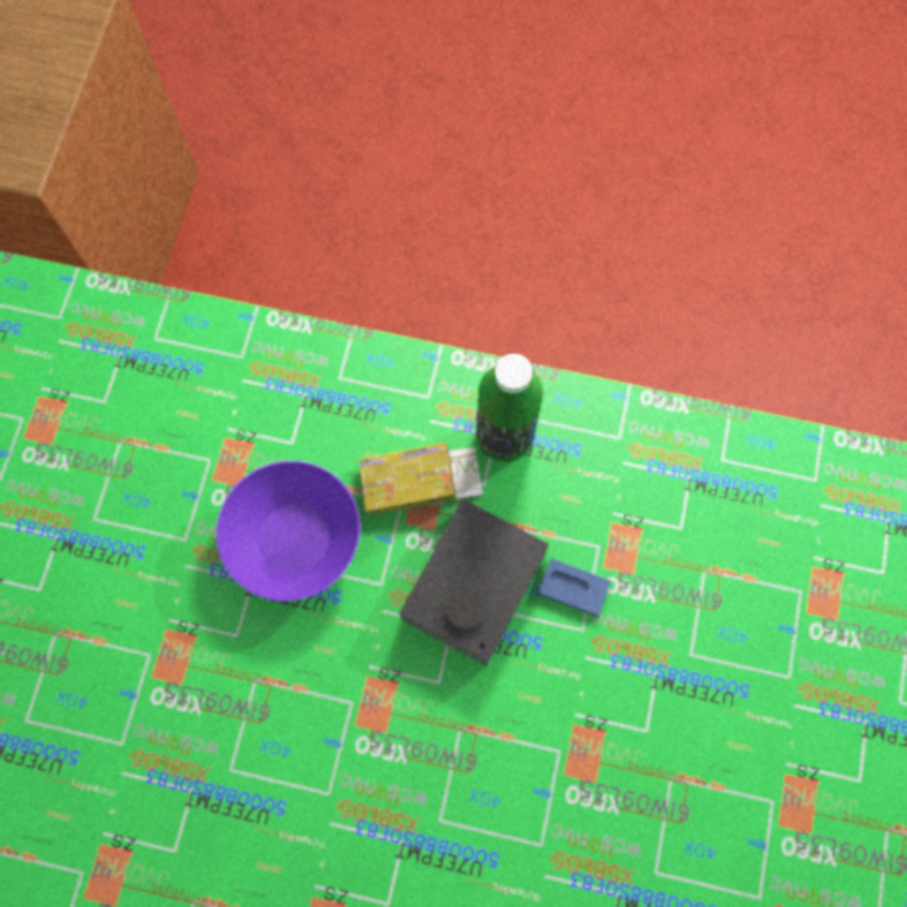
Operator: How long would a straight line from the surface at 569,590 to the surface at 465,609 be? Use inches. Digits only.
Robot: 4.3
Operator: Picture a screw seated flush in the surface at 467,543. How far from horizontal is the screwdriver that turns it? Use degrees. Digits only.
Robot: 90
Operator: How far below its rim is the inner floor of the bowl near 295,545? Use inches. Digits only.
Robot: 1.5
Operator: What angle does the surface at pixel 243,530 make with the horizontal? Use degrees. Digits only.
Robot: 47
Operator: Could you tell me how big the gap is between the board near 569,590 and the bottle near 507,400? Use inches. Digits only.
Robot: 4.1
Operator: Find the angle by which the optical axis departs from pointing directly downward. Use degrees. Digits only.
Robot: 17
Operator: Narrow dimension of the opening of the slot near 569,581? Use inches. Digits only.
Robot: 0.5
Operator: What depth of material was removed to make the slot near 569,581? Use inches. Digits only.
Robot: 0.2
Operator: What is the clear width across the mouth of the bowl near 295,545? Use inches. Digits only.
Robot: 5.1
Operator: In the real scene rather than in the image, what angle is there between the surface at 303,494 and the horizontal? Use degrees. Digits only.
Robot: 46
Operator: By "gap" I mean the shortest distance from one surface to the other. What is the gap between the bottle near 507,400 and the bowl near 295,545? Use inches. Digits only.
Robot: 5.3
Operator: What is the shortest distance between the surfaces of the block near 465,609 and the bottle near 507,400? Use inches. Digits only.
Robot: 2.3
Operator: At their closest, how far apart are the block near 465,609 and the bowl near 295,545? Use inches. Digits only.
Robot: 2.4
